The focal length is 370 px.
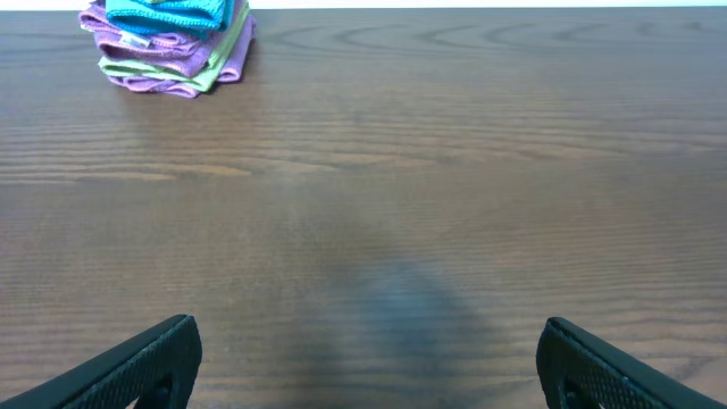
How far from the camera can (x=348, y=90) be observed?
1.309ft

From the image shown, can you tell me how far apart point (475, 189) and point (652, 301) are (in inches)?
5.60

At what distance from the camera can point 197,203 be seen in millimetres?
285

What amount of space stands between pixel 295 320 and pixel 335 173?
132 mm

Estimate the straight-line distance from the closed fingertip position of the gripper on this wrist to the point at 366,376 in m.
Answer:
0.128

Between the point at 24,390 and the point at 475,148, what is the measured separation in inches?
13.92

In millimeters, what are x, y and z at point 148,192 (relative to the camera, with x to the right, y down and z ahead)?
(-172, -10, 290)

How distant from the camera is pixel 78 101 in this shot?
14.41 inches

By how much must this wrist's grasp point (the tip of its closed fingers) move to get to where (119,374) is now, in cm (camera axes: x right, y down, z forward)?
(-4.4, -0.3, -2.9)

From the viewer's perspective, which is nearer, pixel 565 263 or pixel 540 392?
pixel 540 392

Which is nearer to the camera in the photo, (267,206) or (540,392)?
(540,392)

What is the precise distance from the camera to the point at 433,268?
25.5 centimetres

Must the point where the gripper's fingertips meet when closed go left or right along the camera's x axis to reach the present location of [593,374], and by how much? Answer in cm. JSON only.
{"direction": "right", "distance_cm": 4.6}

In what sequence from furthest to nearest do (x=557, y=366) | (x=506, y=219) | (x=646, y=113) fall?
(x=646, y=113) > (x=506, y=219) > (x=557, y=366)

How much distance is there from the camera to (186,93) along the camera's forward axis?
37.5 cm

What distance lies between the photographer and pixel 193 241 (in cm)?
26.2

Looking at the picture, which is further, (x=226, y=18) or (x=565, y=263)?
(x=226, y=18)

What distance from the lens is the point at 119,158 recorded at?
0.314 meters

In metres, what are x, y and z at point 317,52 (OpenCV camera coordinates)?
(-0.060, -0.187, 0.452)

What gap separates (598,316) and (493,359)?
0.080 metres

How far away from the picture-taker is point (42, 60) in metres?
0.413

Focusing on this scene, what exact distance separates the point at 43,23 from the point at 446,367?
62.7 centimetres

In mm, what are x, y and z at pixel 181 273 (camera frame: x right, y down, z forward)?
(-123, 45, 245)

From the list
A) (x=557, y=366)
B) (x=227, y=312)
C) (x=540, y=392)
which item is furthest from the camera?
(x=227, y=312)

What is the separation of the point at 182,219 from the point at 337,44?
30.7 centimetres

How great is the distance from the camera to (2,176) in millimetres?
295

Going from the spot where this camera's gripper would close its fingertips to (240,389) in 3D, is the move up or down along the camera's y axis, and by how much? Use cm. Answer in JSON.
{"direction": "down", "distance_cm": 6.6}
